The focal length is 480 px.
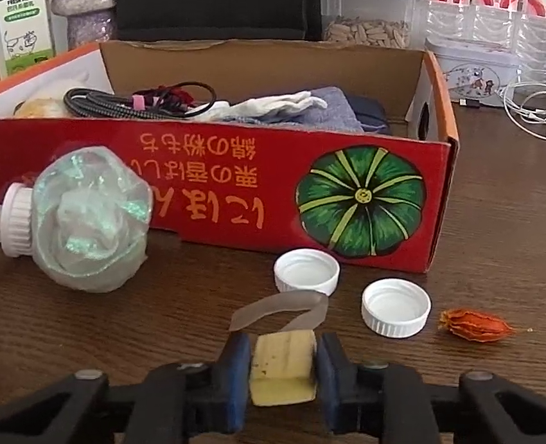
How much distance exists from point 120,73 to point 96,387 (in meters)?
0.440

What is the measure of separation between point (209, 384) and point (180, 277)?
14.2cm

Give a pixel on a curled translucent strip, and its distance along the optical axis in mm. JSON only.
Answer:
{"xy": [310, 302], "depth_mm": 208}

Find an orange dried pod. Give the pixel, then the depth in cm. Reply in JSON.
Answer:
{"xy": [475, 324], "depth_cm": 18.7}

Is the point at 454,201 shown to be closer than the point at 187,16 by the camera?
Yes

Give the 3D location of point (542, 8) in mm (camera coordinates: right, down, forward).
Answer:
(329, -265, 477)

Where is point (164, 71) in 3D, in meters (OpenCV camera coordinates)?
(-0.107, -0.149, 0.450)

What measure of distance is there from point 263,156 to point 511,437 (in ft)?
0.565

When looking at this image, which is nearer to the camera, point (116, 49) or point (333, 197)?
point (333, 197)

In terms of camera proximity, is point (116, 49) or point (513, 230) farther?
point (116, 49)

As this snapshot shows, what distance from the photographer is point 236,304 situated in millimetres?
217

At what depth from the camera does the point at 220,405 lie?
0.089 m

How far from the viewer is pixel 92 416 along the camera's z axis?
7.6 centimetres

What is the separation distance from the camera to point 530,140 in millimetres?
400

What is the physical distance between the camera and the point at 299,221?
0.232 meters

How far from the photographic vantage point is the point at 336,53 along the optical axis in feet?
1.315

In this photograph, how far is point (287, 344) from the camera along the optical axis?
13.0 centimetres

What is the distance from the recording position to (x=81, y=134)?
0.234 metres

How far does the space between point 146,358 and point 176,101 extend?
0.239 m

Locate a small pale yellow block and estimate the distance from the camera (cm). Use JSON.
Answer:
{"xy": [282, 373], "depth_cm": 11.9}
